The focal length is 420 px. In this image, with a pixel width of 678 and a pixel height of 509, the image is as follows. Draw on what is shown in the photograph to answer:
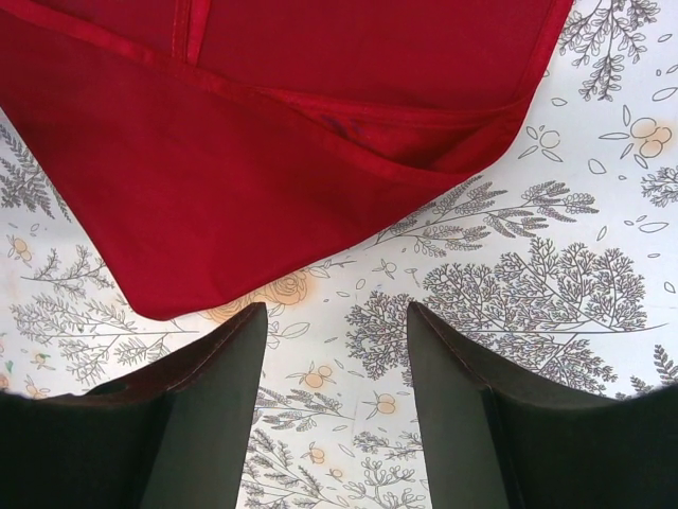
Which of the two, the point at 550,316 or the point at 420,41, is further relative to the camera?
the point at 550,316

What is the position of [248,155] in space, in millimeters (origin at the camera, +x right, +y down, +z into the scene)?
(-48, -55, 219)

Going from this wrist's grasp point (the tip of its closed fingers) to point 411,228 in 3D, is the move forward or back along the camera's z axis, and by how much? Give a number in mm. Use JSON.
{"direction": "forward", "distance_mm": 66}

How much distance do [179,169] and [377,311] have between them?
13.6 cm

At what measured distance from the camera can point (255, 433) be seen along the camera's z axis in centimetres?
29.1

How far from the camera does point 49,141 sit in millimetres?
237

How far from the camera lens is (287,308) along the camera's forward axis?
0.25 metres

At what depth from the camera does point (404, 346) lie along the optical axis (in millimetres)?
240

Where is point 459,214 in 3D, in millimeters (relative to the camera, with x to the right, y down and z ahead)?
(60, -22, 207)

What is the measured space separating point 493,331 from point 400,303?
52 millimetres

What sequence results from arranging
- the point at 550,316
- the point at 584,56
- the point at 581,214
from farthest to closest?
the point at 550,316 > the point at 581,214 > the point at 584,56

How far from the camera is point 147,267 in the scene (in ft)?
0.84

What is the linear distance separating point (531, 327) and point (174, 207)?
20.9 cm

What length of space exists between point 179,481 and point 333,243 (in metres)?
0.16

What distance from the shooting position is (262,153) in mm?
217

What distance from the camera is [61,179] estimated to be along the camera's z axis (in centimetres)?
24.3

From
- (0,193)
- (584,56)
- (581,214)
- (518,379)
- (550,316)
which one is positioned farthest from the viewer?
(0,193)

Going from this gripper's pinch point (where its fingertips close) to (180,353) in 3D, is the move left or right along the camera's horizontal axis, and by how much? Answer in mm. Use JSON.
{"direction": "left", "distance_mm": 36}

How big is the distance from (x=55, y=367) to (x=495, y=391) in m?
0.35

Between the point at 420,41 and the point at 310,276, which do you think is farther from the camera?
the point at 310,276

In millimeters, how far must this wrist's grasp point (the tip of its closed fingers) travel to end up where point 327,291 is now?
90

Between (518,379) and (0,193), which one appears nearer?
(518,379)

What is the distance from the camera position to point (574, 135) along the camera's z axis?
0.18 m

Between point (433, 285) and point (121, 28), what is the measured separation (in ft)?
0.69

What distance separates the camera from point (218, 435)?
0.301 ft

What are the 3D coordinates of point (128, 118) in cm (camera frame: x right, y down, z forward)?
(-11.6, -7.7, 22.7)

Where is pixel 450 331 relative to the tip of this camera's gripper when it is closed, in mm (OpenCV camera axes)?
(32, 1, -35)
